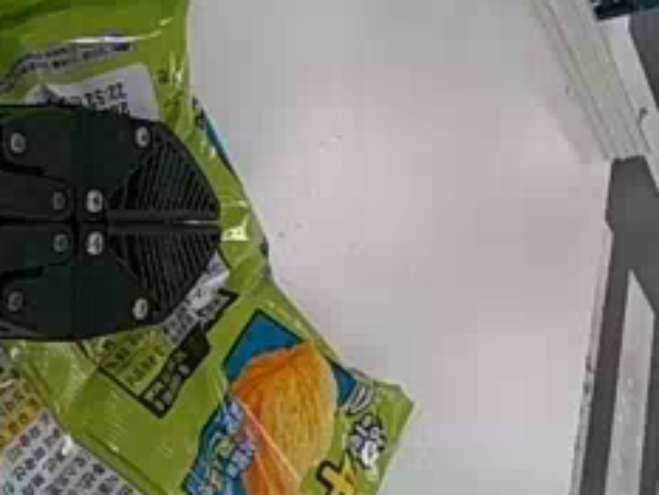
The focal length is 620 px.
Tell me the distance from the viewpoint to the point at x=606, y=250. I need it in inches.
113.0 in
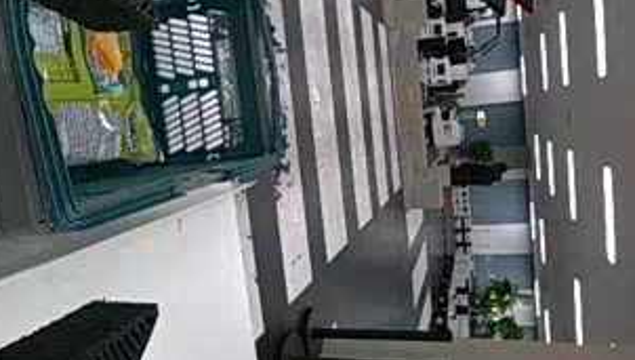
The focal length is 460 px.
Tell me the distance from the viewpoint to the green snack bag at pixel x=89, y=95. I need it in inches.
15.6 in
